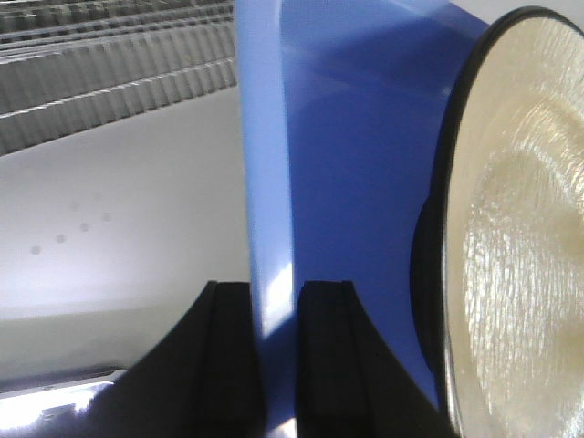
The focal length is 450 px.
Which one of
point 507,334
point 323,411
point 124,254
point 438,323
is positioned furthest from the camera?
point 124,254

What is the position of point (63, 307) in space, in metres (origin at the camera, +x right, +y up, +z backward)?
(-0.476, -0.239, -0.997)

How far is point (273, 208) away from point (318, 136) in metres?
0.10

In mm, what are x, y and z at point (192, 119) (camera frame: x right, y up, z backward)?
(-240, 220, -1240)

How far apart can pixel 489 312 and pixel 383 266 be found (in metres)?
0.04

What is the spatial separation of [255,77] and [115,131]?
111.3 centimetres

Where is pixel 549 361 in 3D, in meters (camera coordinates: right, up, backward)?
(0.119, -0.072, -0.201)

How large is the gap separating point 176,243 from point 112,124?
1.129 ft

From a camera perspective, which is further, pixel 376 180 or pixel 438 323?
pixel 376 180

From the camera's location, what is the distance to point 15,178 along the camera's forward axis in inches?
38.70

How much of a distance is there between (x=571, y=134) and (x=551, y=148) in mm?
15

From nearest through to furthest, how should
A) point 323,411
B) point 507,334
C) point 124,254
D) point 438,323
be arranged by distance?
point 323,411, point 438,323, point 507,334, point 124,254

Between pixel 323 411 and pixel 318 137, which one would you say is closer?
pixel 323 411

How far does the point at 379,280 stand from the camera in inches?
7.50

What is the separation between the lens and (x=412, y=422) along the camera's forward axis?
0.06m

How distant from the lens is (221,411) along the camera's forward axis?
0.223ft

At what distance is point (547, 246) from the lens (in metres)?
0.21

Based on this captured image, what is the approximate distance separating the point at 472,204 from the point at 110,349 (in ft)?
3.64

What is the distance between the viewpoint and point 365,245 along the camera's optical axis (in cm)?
19.6

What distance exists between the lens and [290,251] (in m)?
0.10

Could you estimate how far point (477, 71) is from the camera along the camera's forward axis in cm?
13.1

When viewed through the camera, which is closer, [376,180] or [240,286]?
[240,286]

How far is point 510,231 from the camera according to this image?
0.19 meters
